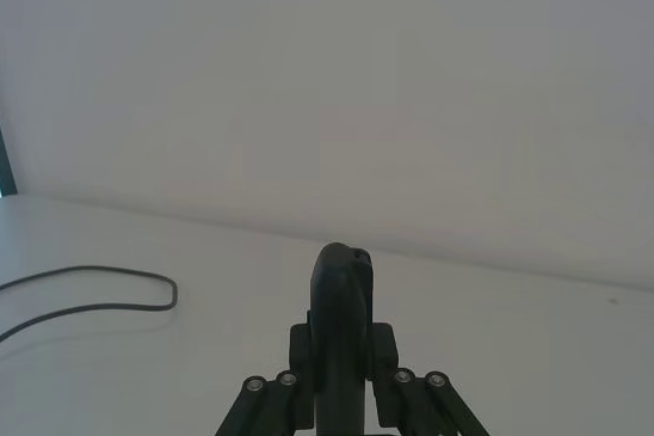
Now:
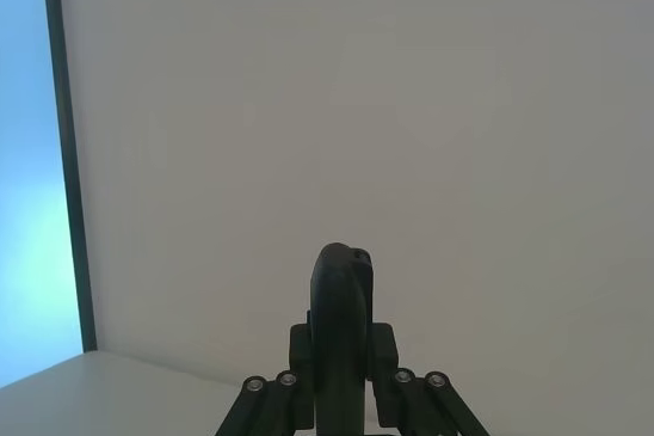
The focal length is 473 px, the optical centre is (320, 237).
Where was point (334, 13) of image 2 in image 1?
out of view
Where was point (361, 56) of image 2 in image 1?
out of view
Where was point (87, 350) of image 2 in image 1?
[6, 194]
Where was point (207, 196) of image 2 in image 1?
[123, 9]
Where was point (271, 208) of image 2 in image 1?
[199, 20]
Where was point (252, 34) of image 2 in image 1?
out of view
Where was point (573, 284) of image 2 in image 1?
[510, 93]
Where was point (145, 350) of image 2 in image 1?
[71, 193]
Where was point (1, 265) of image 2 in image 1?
out of view
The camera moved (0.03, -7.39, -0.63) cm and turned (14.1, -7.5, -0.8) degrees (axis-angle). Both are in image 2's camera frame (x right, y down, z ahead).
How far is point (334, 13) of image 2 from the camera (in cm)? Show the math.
In image 1: out of view, so can't triangulate
Depth by eye ≈ 52.7 cm
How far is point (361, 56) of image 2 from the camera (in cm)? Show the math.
In image 1: out of view, so can't triangulate
Depth by eye ≈ 52.3 cm
